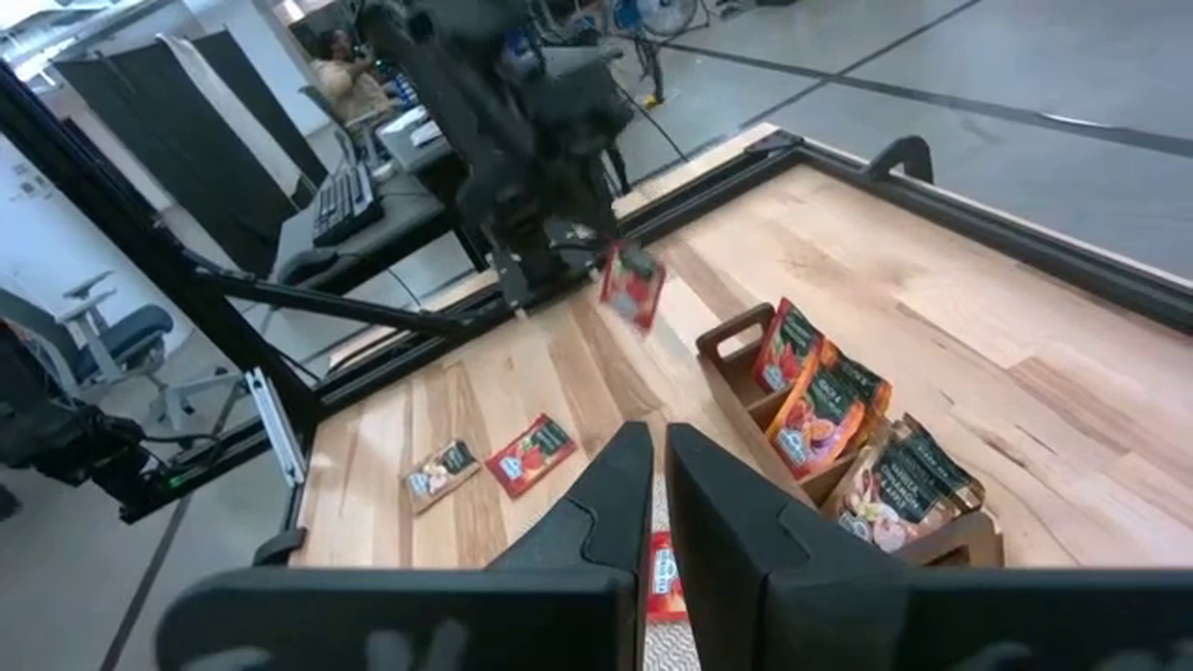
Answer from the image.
**Which way should the camera turn, left or right, for the brown wooden tray at [966, 541] to still be visible after whatever is at the centre of the current view has left the frame?
1. left 2. right**
2

**After exchanging the two side halves of this picture, would the right half contain the part of the brown wooden tray at [966, 541]?
1. no 2. yes**
1

